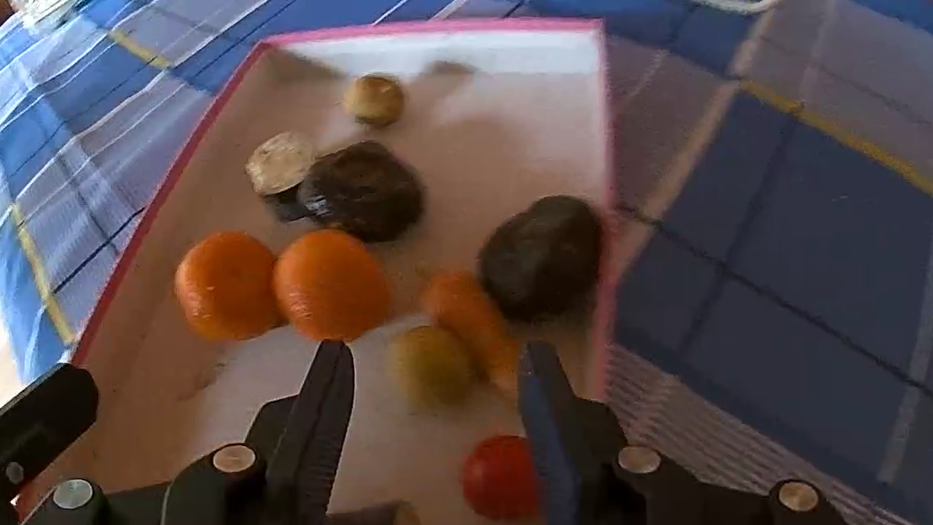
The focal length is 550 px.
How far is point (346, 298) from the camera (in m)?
0.173
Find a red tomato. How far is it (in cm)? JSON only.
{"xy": [501, 476], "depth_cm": 13.5}
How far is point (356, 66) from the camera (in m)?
0.291
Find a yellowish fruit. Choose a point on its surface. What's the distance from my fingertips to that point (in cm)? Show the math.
Where the fingertips would meet: pixel (439, 359), depth ~ 12.9 cm
Yellowish fruit: pixel (432, 366), depth ~ 16.0 cm
Forward = object depth - fingertip depth = 16.0 - 12.9 = 3.1 cm
Right of the fingertips ~ -0.2 cm
Down from the fingertips ~ 1.1 cm
Straight-line distance = sqrt(forward**2 + right**2 + down**2) = sqrt(3.1**2 + (-0.2)**2 + 1.1**2) = 3.3 cm
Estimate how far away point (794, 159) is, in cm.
21.1
